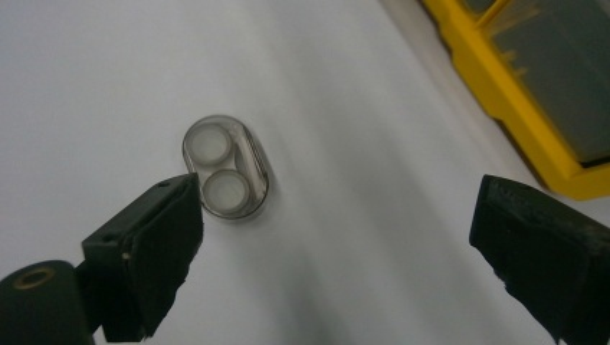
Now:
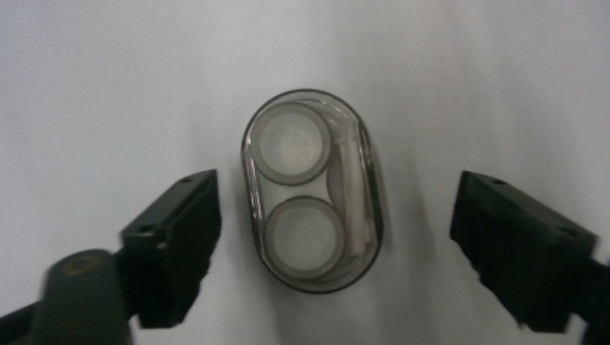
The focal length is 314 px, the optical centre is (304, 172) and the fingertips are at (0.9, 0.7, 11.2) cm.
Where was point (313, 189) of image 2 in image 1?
[226, 165]
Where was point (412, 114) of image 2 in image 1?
[276, 122]
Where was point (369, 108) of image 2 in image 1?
[250, 122]
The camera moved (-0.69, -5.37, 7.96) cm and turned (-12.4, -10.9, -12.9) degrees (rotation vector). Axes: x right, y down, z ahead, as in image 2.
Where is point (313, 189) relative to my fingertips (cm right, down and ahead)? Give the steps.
Match in image 1: (226, 165)
Lens distortion: small
Corrected for the turn = (226, 165) rotated by (12.4, 10.9, 12.9) degrees = (297, 86)
Shift in y = 86 - 189 = -103 px
Pixels from centre = 86 - 172 = -86 px
Depth = (focal length × move down - pixels from centre × move ahead) / shift = (314 × (-5.37) - (-86) × 7.96) / (-103) = (-1686.18 - (-684.56)) / (-103) = -1001.62 / (-103) = 9.7 cm
Right of the camera = (x - centre x) × depth / focal length = (313 - 304) × 9.7 / 314 = 0.3 cm
Down from the camera = (y - centre y) × depth / focal length = (189 - 172) × 9.7 / 314 = 0.5 cm
Offset = (right, down, depth) - fingertips = (0.3, 0.5, 9.7) - (0.9, 0.7, 11.2) = (-0.6, -0.2, -1.5) cm
If I closed now, would that point be between the fingertips? yes
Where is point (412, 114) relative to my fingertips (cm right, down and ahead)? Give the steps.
Match in image 1: (276, 122)
Lens distortion: small
Corrected for the turn = (276, 122) rotated by (12.4, 10.9, 12.9) degrees = (357, 50)
Shift in y = 50 - 114 = -64 px
Pixels from centre = 50 - 172 = -122 px
Depth = (focal length × move down - pixels from centre × move ahead) / shift = (314 × (-5.37) - (-122) × 7.96) / (-64) = (-1686.18 - (-971.12)) / (-64) = -715.06 / (-64) = 11.2 cm
Right of the camera = (x - centre x) × depth / focal length = (412 - 304) × 11.2 / 314 = 3.9 cm
Down from the camera = (y - centre y) × depth / focal length = (114 - 172) × 11.2 / 314 = -2.1 cm
Offset = (right, down, depth) - fingertips = (3.9, -2.1, 11.2) - (0.9, 0.7, 11.2) = (3.0, -2.8, 0.0) cm
If I closed now, would that point be between the fingertips? no
